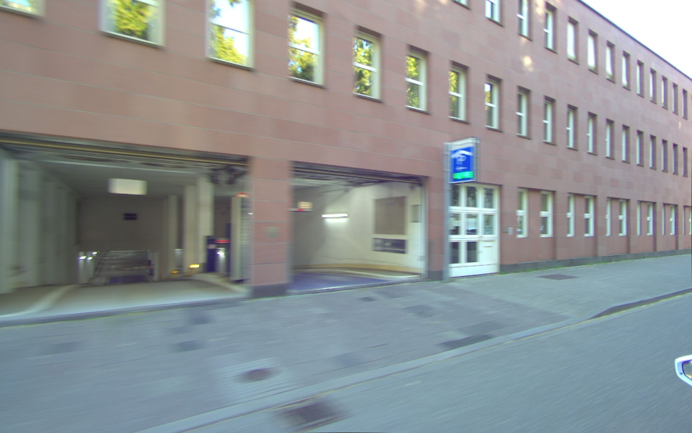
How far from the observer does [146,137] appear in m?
5.53

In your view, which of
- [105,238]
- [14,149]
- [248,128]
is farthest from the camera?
[105,238]

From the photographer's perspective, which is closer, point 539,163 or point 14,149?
point 14,149

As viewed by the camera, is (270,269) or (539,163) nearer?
(270,269)

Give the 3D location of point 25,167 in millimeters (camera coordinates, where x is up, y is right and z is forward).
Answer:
(1308, -8485, 9331)

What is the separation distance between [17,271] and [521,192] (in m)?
14.2

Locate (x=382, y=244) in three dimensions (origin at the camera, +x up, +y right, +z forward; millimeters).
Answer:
(-735, 1012, 10649)

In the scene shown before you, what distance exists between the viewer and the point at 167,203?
19163 mm

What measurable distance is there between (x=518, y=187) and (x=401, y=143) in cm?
521

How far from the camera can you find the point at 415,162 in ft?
28.2

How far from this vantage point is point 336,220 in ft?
42.4

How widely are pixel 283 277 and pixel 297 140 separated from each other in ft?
8.37

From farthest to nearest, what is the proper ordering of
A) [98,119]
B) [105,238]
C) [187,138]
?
[105,238] → [187,138] → [98,119]

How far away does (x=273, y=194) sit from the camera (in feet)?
21.9

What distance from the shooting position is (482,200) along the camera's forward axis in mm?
10608

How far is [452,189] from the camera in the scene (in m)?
12.4

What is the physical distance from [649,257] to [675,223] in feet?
20.8

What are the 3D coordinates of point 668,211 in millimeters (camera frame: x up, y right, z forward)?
(407, 16955, 18819)

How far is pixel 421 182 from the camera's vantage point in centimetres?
921

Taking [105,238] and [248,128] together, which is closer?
[248,128]

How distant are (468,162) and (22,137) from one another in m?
8.23

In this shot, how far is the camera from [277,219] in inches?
263

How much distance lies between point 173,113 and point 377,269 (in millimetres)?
6333
